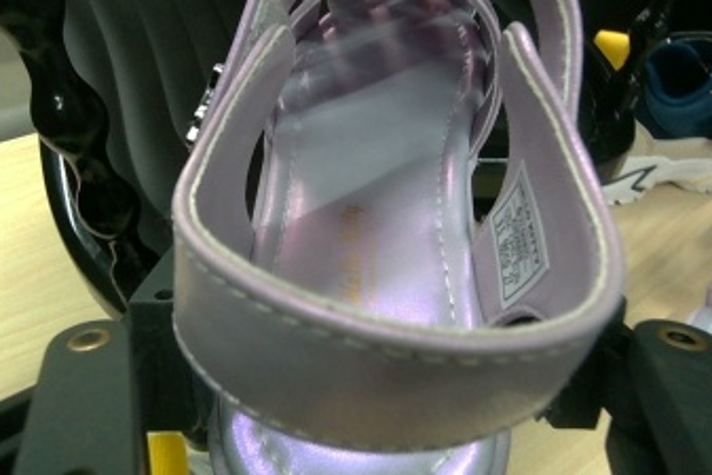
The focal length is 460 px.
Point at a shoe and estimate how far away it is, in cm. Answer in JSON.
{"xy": [696, 144], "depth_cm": 31.7}
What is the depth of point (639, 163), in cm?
32.1
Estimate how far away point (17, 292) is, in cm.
28.7
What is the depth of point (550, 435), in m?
0.22
